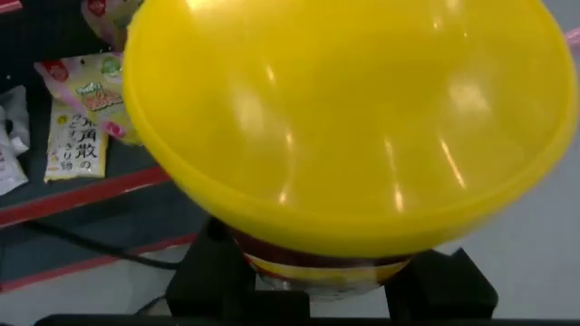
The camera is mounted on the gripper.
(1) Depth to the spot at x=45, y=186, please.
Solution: 63.8 cm
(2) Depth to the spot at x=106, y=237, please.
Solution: 100.2 cm
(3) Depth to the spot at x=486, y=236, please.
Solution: 102.4 cm
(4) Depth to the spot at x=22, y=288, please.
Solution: 103.8 cm
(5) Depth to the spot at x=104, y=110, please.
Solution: 54.2 cm
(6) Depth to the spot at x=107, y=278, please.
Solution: 102.3 cm
